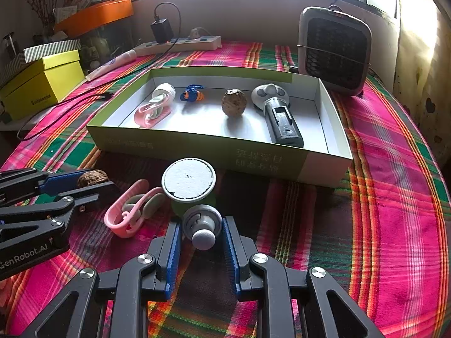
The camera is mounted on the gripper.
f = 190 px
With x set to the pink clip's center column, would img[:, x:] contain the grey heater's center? yes
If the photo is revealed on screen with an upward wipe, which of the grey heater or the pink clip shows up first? the pink clip
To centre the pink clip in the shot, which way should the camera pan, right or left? left
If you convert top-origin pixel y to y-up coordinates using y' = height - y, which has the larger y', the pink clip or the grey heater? the grey heater
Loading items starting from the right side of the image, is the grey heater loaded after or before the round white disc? before
